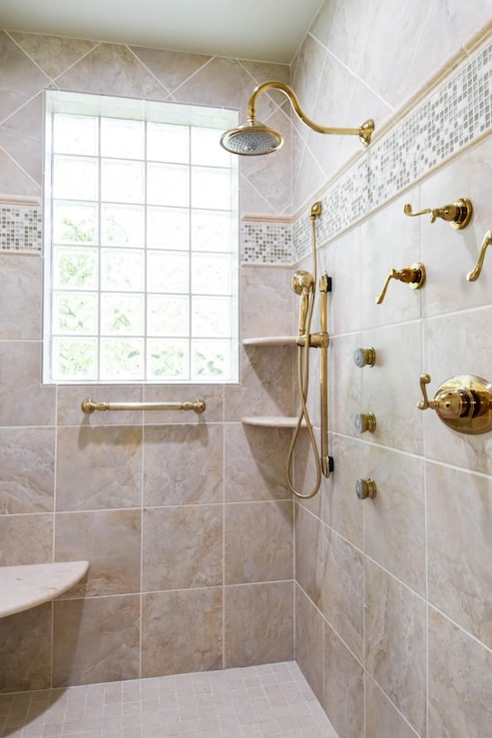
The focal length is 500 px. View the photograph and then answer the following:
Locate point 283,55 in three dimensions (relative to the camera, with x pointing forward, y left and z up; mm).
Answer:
(2200, -167, 1386)

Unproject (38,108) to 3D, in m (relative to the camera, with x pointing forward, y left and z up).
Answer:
(2.02, 0.85, 1.06)

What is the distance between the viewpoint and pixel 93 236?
2.17m

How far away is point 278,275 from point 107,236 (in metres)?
0.78

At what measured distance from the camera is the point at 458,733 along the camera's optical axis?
3.53 ft

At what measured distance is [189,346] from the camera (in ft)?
7.36

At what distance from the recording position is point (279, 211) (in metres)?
2.24

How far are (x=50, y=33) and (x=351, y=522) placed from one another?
2.24 metres

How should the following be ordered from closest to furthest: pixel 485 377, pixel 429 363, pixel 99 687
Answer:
pixel 485 377
pixel 429 363
pixel 99 687

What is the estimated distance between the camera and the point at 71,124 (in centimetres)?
217

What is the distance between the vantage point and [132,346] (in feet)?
7.17

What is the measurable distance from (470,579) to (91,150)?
2142mm

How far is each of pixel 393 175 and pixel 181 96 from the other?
123 cm

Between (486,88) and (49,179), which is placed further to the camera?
(49,179)

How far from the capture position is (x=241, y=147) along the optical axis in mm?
1630

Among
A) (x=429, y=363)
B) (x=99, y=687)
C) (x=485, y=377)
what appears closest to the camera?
(x=485, y=377)

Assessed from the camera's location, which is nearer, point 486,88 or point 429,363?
point 486,88

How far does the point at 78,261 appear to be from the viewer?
7.07 ft

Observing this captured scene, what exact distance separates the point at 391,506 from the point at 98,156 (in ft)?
6.14

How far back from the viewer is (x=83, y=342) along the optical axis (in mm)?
2146

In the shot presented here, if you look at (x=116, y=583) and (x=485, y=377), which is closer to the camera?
(x=485, y=377)

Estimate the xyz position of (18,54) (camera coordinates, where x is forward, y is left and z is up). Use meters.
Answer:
(2.01, 0.92, 1.27)

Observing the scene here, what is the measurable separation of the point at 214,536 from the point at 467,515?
4.27 feet
